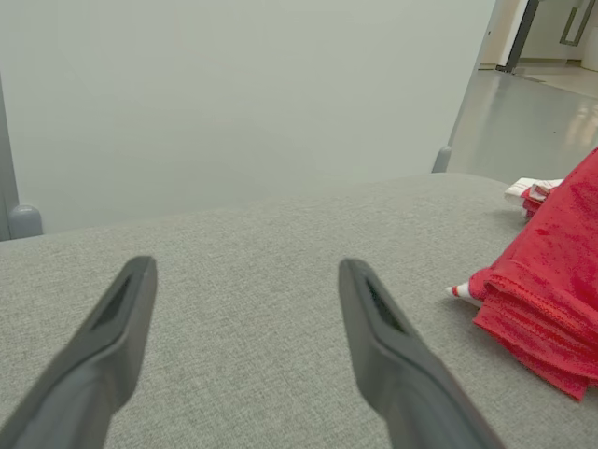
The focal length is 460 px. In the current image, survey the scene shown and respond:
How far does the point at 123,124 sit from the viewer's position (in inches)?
25.66

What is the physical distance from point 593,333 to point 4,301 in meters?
0.337

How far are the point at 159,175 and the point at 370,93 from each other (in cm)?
46.0

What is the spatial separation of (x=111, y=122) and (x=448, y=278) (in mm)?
510

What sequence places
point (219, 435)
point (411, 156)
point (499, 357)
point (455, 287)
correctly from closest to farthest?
point (219, 435) → point (499, 357) → point (455, 287) → point (411, 156)

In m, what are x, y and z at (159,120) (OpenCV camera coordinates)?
(-0.212, -0.160, 0.684)

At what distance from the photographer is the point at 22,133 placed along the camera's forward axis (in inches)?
22.44

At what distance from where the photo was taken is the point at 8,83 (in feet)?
1.751

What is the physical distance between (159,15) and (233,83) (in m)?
0.160

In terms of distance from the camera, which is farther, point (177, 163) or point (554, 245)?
point (177, 163)

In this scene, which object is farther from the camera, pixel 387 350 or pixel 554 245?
pixel 554 245

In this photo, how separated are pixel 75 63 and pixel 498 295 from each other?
0.563 metres

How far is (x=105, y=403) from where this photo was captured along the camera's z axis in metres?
0.071

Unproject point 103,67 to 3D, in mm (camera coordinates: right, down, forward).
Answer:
(-264, -215, 598)

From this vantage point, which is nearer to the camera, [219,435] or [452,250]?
[219,435]

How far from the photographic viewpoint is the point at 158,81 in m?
0.656

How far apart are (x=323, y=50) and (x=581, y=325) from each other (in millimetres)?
669

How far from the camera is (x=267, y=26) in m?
0.729

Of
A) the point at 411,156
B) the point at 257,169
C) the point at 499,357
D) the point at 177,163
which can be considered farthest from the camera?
the point at 411,156

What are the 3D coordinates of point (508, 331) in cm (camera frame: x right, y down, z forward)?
(12.5, 6.4, 28.7)

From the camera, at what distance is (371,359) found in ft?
0.271

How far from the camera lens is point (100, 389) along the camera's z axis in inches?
2.75

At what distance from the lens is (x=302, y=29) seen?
0.773 metres
